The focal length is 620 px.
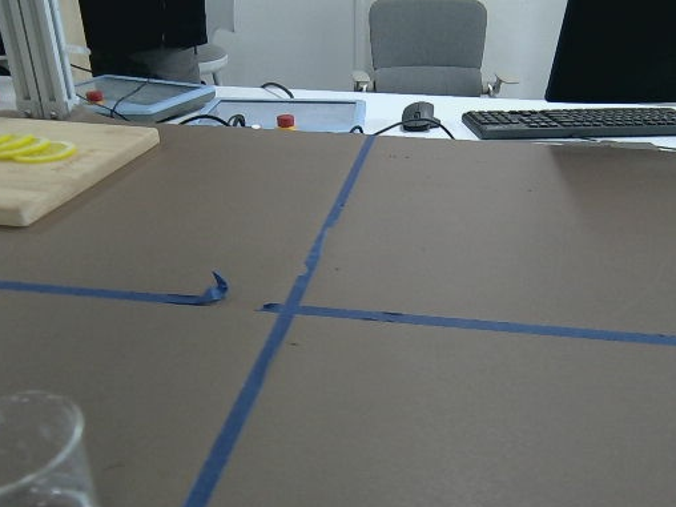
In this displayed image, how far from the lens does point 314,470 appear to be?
276 mm

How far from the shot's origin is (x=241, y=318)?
0.390 meters

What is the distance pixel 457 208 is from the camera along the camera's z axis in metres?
0.548

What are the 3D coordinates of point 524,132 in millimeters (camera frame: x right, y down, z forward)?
(332, -215, 1086)

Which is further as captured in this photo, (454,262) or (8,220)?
(8,220)

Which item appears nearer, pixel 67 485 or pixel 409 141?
pixel 67 485

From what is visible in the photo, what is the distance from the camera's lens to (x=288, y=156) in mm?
674

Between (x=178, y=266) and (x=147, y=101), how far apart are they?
0.824 meters

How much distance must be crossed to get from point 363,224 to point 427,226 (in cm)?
5.4

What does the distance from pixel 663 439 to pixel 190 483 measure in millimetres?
225

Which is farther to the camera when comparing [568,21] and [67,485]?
[568,21]

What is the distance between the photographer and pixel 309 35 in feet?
8.397

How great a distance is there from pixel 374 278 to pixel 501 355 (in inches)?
4.54

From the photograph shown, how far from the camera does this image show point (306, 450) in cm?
28.8

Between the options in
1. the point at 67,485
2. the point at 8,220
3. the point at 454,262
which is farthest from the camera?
the point at 8,220

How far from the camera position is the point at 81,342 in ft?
1.205

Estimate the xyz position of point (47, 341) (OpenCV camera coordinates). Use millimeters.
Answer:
(-170, 52, 369)

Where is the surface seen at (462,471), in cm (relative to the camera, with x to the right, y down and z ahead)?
(5.7, 10.0, 27.5)

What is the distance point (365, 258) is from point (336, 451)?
0.197 metres

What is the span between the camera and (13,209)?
504 millimetres

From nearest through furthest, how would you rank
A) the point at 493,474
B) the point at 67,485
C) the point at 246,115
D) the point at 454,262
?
the point at 67,485, the point at 493,474, the point at 454,262, the point at 246,115

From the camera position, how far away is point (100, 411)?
31.4cm

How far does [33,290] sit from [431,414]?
0.282m
